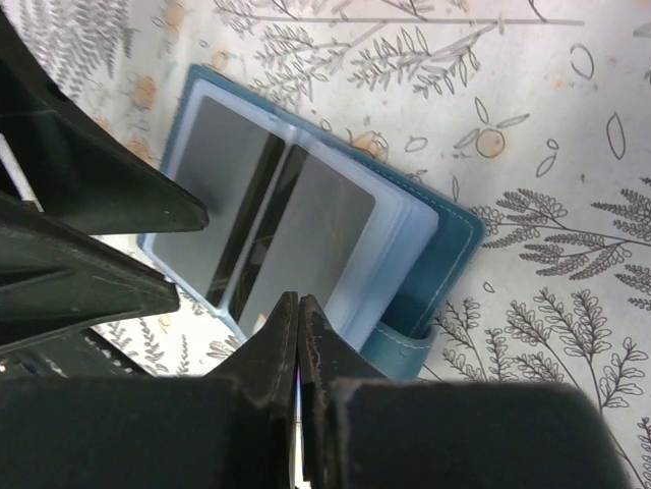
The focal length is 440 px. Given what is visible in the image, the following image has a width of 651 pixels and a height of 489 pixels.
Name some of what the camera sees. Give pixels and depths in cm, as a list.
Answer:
- holder [452,235]: 15.4 cm

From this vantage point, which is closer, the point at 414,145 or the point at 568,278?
the point at 568,278

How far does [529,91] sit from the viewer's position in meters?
0.143

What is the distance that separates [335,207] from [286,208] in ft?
0.079

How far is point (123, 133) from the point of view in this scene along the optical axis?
25.0 cm

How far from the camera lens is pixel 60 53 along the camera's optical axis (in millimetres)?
278

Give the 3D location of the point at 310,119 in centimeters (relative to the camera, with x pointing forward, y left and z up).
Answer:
(18.5, 0.6, 5.2)

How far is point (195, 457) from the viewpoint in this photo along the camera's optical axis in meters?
0.029

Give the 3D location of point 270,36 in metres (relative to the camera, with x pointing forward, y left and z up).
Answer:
(0.192, 0.025, 0.091)

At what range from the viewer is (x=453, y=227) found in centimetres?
15.4

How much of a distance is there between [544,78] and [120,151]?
158 mm

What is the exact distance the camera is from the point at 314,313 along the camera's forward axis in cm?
12.0

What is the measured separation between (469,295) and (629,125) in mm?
69

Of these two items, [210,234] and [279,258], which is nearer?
[279,258]

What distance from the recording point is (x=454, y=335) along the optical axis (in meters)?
0.161

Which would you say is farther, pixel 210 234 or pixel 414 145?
pixel 210 234

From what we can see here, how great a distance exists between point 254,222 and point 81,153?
0.250ft

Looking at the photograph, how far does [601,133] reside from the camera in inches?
5.29
